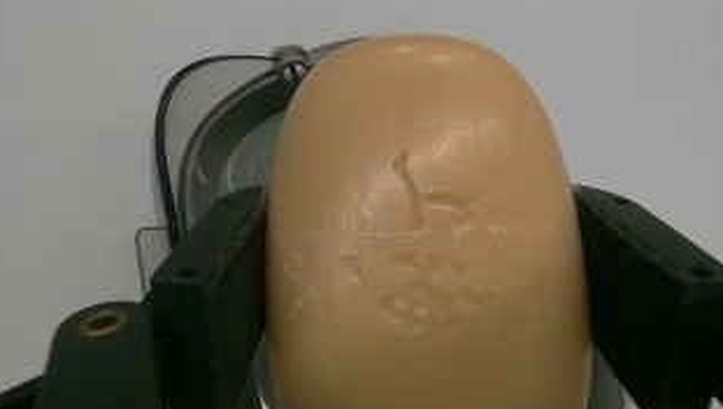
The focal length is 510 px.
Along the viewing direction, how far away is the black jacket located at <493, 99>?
Not visible.
